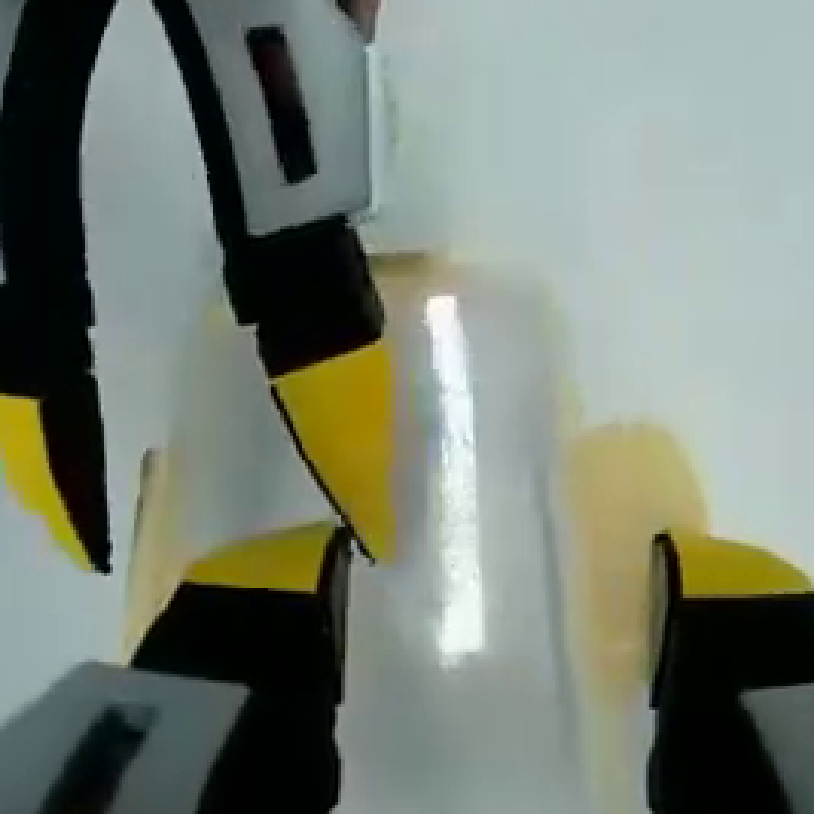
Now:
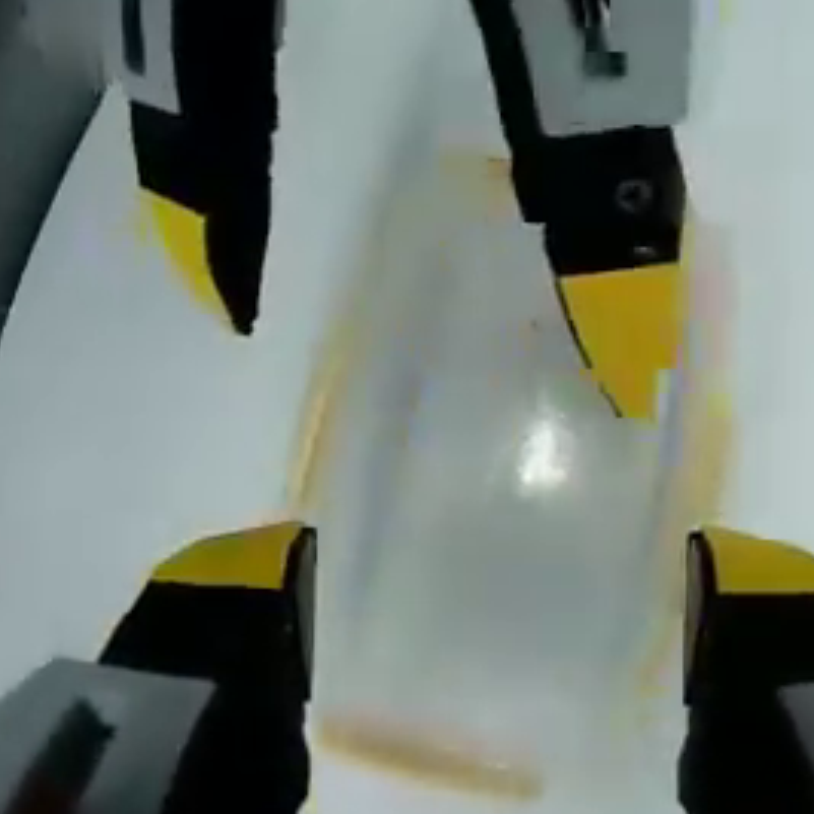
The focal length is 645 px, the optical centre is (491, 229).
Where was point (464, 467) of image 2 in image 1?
hidden
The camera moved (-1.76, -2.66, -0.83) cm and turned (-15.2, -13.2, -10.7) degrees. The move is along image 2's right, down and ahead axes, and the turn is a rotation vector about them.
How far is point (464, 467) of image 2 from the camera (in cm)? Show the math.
In image 1: hidden, so can't triangulate
Estimated depth ≈ 22.8 cm
